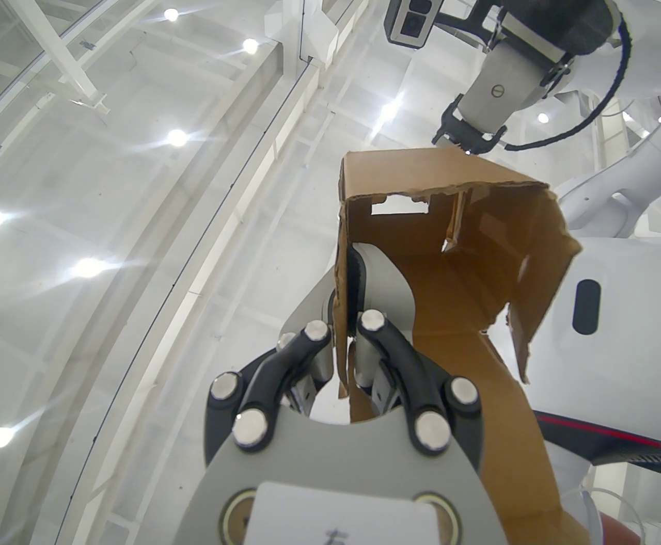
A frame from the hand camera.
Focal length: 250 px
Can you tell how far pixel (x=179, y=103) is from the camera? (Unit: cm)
367.3 centimetres.
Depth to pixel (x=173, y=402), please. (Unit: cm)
384.5 centimetres.
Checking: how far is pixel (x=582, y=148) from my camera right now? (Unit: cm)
432.2 centimetres.
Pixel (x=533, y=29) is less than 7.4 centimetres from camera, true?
No.
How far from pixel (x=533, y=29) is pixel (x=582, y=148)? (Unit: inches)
248.9 inches.
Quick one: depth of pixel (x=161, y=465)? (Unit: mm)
3677 millimetres.
